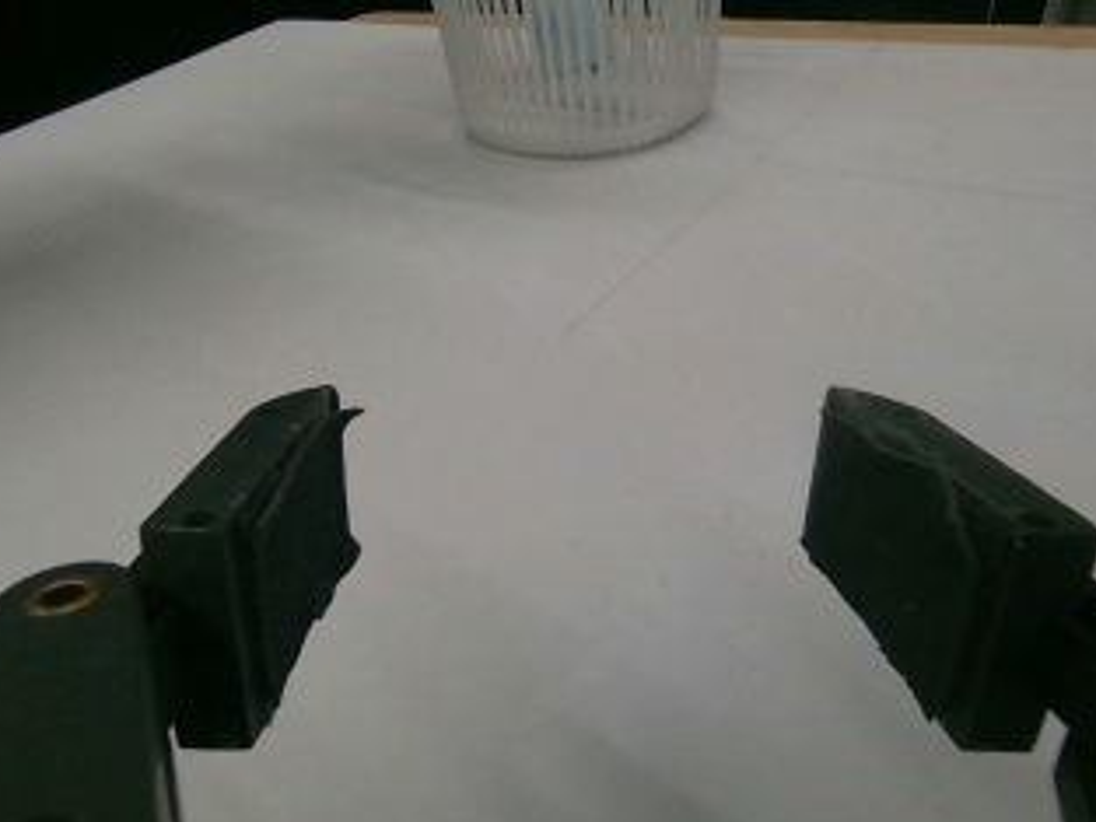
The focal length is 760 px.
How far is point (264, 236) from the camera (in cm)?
32.5
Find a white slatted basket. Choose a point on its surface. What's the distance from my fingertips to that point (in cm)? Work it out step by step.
Where the fingertips would meet: pixel (577, 463), depth ≈ 11.2 cm
White slatted basket: pixel (583, 75), depth ≈ 30.2 cm
Ahead = object depth - fingertip depth = 30.2 - 11.2 = 19.0 cm
Right of the fingertips ≈ 1.7 cm
Down from the fingertips ≈ -14.4 cm
Straight-line distance = sqrt(ahead^2 + right^2 + down^2) = sqrt(19.0^2 + 1.7^2 + (-14.4)^2) = 23.9 cm
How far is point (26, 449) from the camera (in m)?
0.236
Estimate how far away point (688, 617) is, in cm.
15.5
